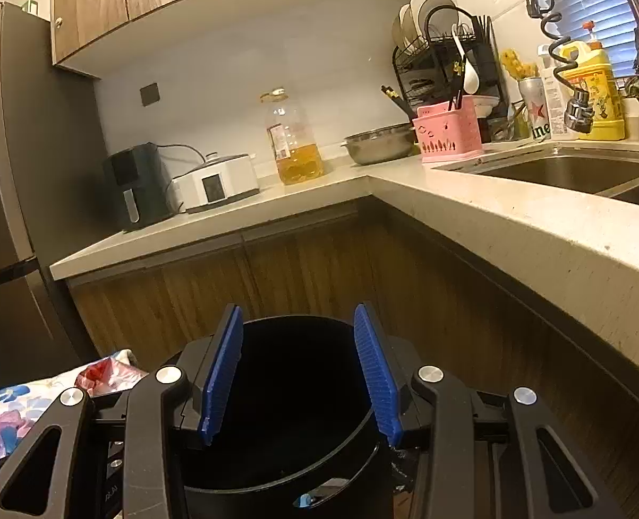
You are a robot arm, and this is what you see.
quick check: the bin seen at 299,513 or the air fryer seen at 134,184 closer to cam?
The bin
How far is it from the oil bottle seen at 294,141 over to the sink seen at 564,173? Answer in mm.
828 mm
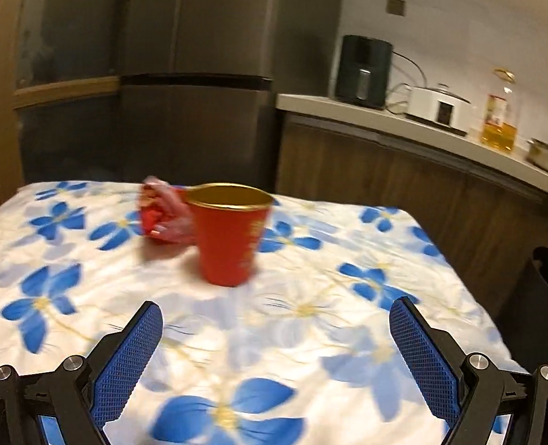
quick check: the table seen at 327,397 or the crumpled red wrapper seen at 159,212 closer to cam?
The table
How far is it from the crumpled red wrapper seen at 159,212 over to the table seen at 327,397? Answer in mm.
230 mm
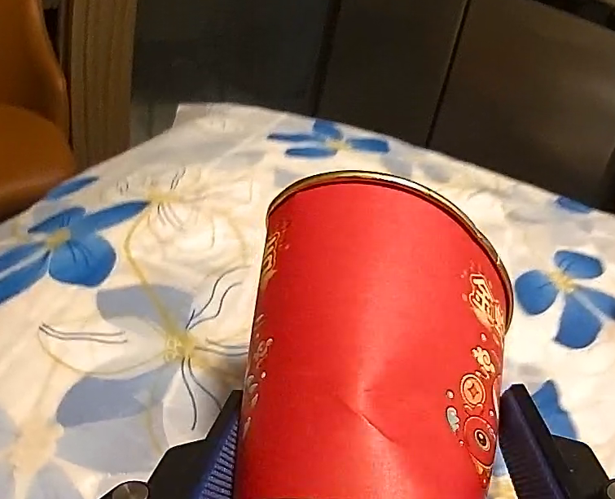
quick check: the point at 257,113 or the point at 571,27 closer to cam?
The point at 257,113
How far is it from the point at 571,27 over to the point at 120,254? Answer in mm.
784 mm
